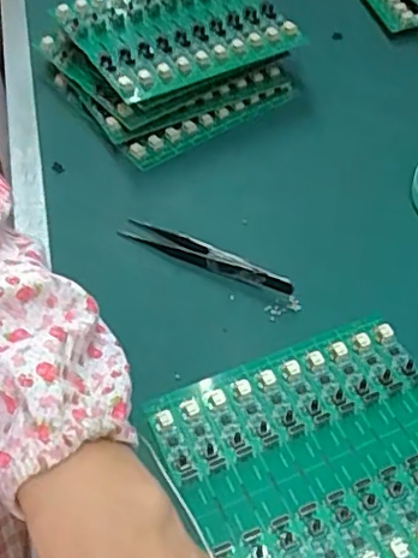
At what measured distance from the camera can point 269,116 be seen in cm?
51.5

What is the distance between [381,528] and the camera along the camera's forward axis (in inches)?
11.73

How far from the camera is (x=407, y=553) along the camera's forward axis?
288 mm

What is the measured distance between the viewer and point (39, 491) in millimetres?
248

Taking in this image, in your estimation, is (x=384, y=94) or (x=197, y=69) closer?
(x=197, y=69)

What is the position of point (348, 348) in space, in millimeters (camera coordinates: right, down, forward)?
(76, 38, 363)

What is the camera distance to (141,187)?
466mm

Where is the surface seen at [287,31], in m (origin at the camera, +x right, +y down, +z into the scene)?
(0.057, -0.174, 0.500)

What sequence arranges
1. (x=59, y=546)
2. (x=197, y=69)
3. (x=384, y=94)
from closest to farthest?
(x=59, y=546), (x=197, y=69), (x=384, y=94)

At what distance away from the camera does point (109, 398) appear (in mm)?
284

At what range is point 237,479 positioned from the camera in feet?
1.044

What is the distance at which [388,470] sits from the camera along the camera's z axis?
0.310m

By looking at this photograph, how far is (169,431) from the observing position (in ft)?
1.103

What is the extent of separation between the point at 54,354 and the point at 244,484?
11.1 centimetres

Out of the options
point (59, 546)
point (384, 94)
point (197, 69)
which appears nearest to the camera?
point (59, 546)

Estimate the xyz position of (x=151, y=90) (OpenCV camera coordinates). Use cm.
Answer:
(-3.6, -12.1, 46.3)

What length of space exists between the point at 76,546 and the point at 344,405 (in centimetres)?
15.7

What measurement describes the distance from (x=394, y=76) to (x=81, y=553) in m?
0.434

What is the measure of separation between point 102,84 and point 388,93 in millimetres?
213

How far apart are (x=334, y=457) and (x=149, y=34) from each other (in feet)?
1.075

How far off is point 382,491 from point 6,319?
7.27 inches

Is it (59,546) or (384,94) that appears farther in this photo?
(384,94)
